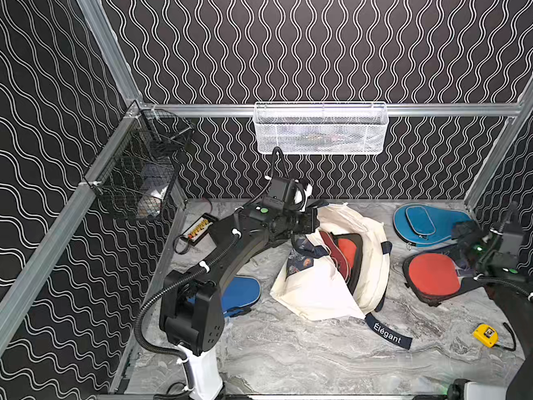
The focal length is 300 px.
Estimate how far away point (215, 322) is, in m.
0.51
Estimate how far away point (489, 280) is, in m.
0.62
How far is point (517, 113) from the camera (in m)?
0.94
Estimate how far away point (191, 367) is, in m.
0.56
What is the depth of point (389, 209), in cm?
120.6
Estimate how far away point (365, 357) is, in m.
0.85
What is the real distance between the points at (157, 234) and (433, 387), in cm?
100.7
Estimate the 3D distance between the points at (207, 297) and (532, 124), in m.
1.05
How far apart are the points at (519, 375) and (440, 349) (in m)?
0.42
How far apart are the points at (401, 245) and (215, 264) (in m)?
0.76
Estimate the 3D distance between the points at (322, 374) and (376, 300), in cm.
24.9
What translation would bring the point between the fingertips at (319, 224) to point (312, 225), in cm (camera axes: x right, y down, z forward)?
-2.1, 0.7, -11.0
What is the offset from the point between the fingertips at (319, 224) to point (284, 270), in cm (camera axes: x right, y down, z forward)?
-10.6, 14.2, 7.5
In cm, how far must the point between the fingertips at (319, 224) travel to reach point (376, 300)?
26.7
